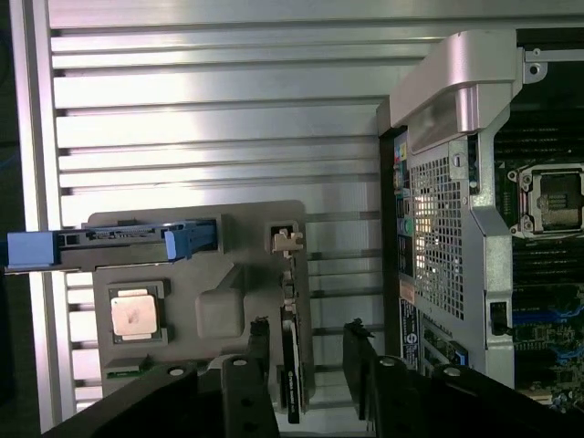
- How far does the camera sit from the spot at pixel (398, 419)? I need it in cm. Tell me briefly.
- Somewhere near 7.5 centimeters.
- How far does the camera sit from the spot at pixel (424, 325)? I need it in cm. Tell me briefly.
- Somewhere near 34.8 centimeters.
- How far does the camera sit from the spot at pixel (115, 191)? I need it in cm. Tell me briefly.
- Somewhere near 36.7 centimeters.
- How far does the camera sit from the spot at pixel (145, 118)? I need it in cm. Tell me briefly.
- Somewhere near 36.5 centimeters.
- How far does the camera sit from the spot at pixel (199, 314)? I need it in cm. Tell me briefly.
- Somewhere near 22.6 centimeters.
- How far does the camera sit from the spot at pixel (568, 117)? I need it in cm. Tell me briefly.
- Somewhere near 35.4 centimeters.
